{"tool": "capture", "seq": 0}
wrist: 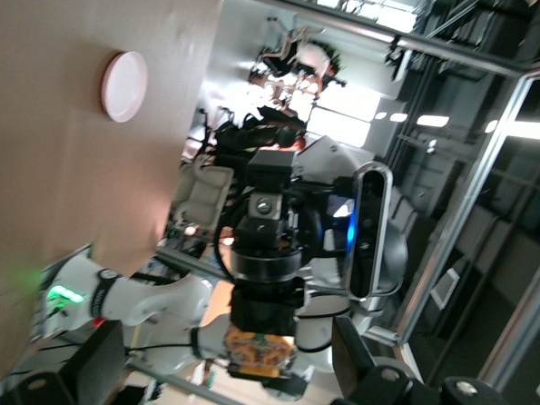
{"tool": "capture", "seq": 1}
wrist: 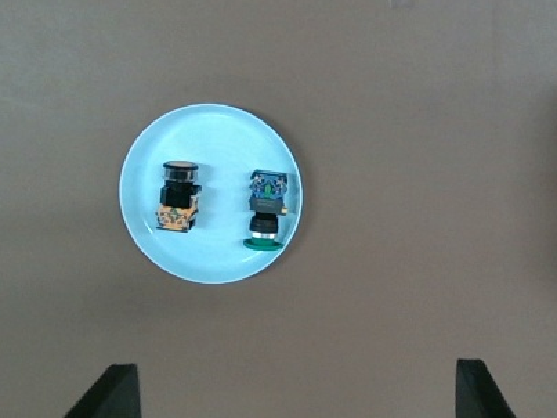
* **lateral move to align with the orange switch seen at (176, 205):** left by 14.6 cm
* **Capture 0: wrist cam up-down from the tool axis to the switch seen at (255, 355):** down by 11.2 cm
